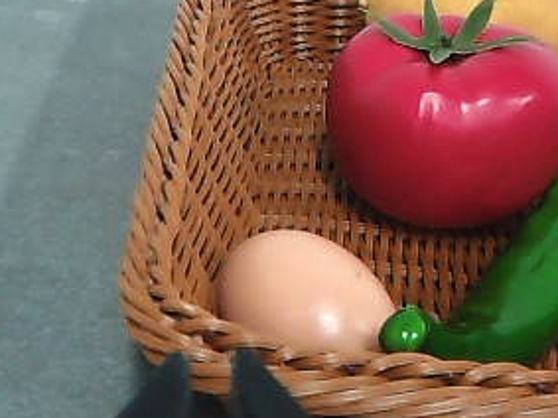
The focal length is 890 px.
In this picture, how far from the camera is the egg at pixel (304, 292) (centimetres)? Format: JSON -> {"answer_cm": 25.8}
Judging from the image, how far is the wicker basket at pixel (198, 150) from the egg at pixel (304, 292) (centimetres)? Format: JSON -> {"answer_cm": 6.1}
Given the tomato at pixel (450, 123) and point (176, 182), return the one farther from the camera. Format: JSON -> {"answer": "tomato at pixel (450, 123)"}
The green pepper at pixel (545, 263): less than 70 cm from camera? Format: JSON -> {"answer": true}
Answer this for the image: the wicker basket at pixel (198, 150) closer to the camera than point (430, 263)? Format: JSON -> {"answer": true}
